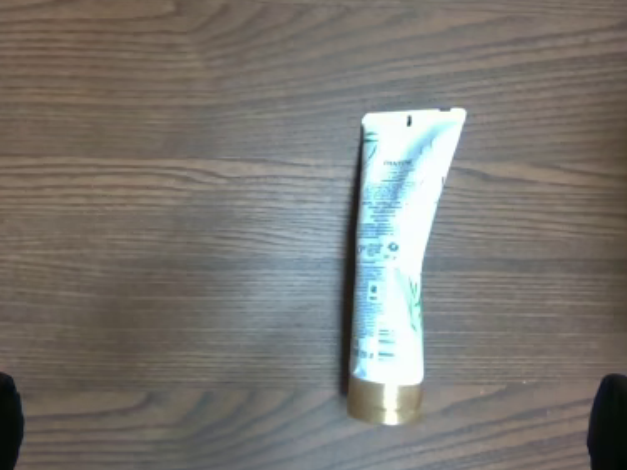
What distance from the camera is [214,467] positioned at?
14.67 inches

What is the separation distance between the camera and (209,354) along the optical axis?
0.379 meters

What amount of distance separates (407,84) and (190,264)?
0.211m

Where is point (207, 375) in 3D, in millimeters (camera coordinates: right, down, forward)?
(-74, 97, 377)

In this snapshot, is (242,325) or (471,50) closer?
(242,325)

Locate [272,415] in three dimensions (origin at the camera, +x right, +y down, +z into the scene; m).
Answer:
(-0.029, 0.125, 0.380)

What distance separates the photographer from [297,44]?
1.332 feet

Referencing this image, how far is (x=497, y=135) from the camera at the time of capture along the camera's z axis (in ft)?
1.365

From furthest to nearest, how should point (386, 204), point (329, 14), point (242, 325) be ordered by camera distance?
point (329, 14) → point (242, 325) → point (386, 204)

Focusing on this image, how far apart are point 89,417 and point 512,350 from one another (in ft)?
0.991

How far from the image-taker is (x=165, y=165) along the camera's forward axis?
15.23 inches

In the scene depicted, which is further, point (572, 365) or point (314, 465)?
point (572, 365)

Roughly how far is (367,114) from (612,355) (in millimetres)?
256

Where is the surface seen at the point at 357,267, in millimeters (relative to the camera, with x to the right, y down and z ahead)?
(29, 21, 362)

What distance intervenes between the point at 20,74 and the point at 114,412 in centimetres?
25.1

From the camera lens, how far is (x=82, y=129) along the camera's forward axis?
38.3 centimetres

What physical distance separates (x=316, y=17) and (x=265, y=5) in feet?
0.129

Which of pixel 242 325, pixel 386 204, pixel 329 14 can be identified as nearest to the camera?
pixel 386 204

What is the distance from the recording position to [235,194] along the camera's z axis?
390 mm

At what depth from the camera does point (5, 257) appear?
36.9 cm

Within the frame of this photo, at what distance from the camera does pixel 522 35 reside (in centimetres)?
42.7

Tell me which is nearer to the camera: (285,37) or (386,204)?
(386,204)

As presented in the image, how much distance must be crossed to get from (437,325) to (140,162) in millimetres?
245
